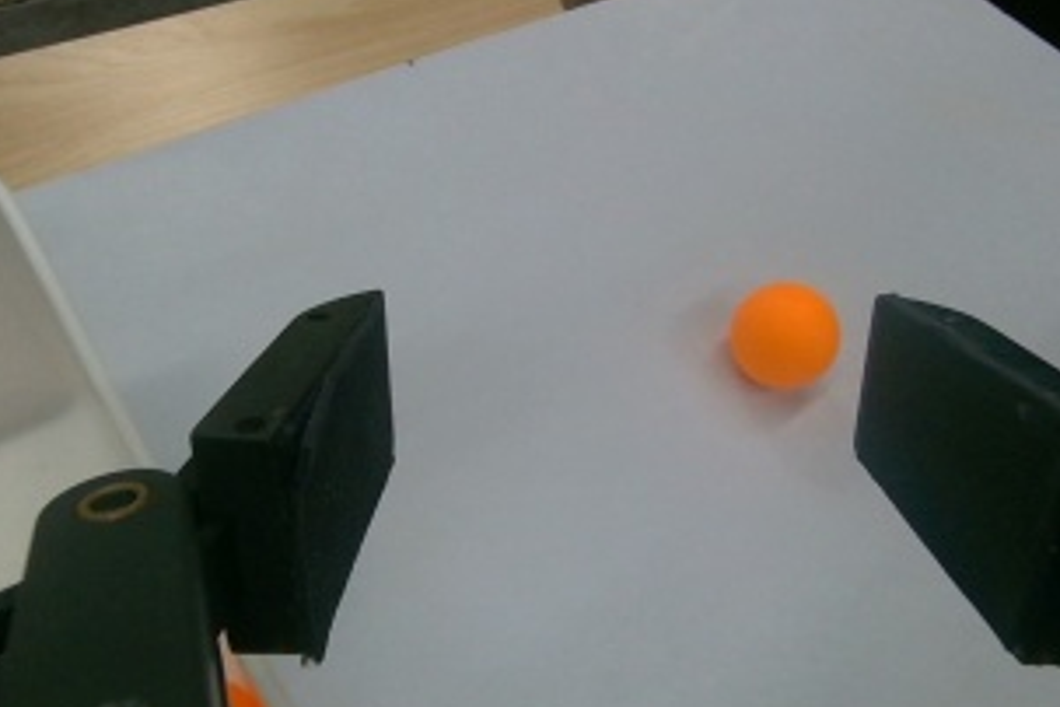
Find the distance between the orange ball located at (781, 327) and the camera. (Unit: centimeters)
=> That's 27.3 cm.
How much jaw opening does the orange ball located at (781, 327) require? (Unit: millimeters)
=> Something like 38 mm.
